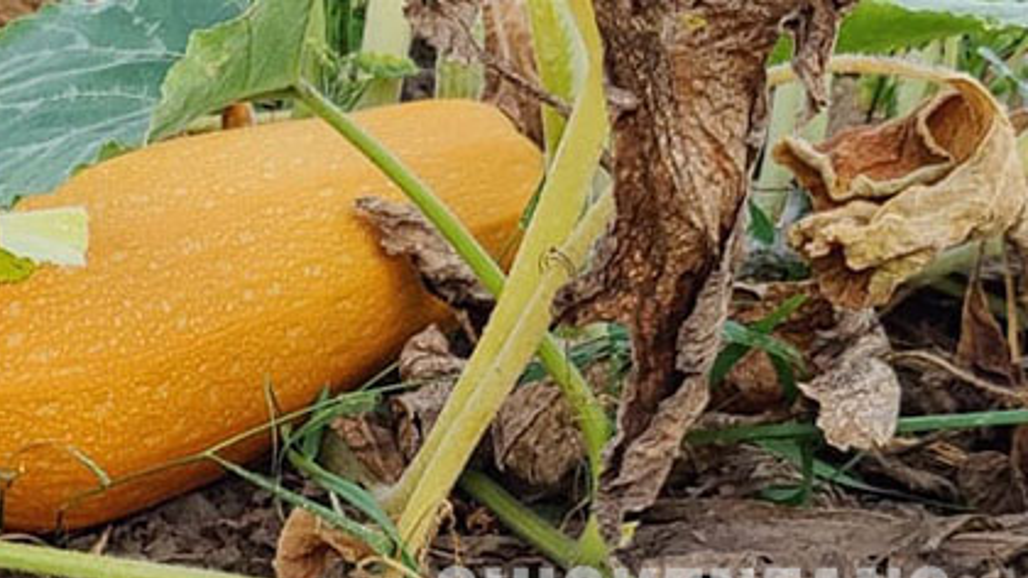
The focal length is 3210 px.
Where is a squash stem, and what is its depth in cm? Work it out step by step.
Pixel: (476, 263)
Edges: (304, 82), (608, 434)
Size in pixels = sqrt((608 - 304)^2 + (434 - 82)^2) = 465 px
Actual size: about 18.3 cm
Depth = focal length * actual size / size in pixels = 3210 * 18.3 / 465 = 126.3 cm
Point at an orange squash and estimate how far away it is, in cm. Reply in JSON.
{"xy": [170, 317], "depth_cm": 133.4}
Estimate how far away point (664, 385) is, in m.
1.20
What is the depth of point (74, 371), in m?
1.32
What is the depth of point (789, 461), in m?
1.37
